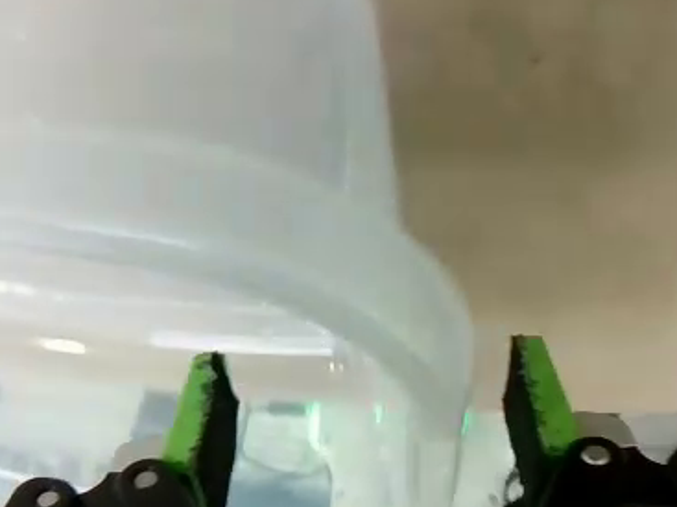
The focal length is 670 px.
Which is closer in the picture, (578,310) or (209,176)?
(209,176)

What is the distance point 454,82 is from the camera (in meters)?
0.155

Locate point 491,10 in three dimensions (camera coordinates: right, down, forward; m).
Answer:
(0.034, -0.053, 0.138)

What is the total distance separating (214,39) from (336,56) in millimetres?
29

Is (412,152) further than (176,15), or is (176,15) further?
(412,152)

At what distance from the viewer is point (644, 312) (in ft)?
0.715

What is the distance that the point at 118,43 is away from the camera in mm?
154

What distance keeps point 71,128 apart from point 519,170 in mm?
125

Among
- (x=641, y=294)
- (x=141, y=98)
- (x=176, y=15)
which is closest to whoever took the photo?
(x=176, y=15)

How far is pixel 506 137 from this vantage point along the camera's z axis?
167 millimetres

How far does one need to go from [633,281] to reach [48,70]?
7.40 inches

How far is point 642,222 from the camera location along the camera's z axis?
0.605 ft

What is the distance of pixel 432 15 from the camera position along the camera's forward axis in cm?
14.1

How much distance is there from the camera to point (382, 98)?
0.528 feet

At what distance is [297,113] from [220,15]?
0.109 ft

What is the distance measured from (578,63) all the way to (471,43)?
0.026 m

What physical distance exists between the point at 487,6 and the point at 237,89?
0.213 ft

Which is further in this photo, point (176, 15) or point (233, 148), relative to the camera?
point (233, 148)

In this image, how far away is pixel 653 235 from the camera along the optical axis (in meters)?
0.188

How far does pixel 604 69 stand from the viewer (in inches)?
5.77

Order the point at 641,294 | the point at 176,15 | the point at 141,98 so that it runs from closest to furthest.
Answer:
the point at 176,15 → the point at 141,98 → the point at 641,294

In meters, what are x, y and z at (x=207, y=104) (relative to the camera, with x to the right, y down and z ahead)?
(-0.034, -0.038, 0.168)

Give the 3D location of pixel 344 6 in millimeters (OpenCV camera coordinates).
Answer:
(1, -55, 142)
